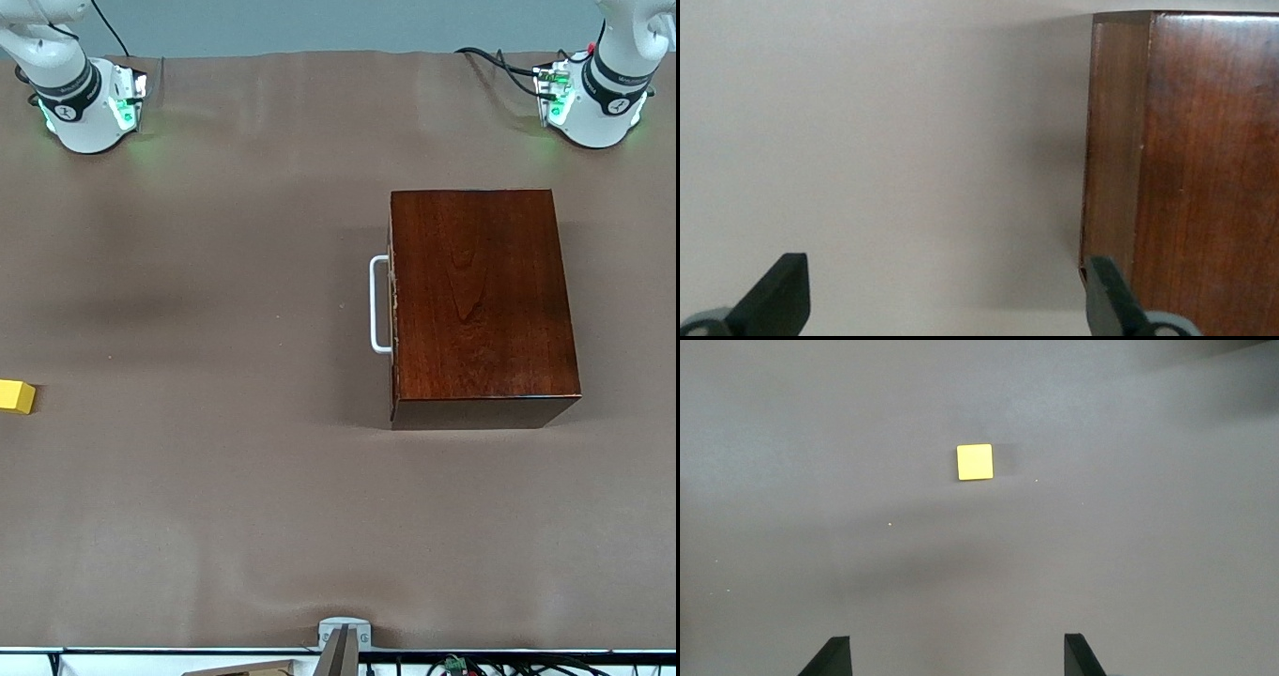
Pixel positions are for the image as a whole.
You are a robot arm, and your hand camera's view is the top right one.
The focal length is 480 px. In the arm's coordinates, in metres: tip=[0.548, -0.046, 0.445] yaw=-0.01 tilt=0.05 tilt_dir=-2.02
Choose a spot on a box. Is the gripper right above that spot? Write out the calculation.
Box: at (1243, 169)
Going straight down, the gripper lands at: (977, 102)
Offset right in the image ≈ 0.232 m
Offset up in the image ≈ -0.032 m
Image right, in the arm's axes = (cos(yaw), sin(yaw)) = (cos(-0.01), sin(-0.01)) = (1.000, -0.010)
Image up, in the arm's axes = (-sin(yaw), cos(yaw)) = (0.010, 1.000)
Move = offset right × image right + offset up × image up = 0.232 × (1.000, -0.010) + (-0.032) × (0.010, 1.000) = (0.232, -0.034) m
New position = tip + move = (0.548, -0.046) + (0.232, -0.034) = (0.780, -0.080) m
Length of the move = √(0.232² + (-0.034)²) = 0.234 m
Lined up (within 0.02 m)? 0.234 ≥ 0.02, so no
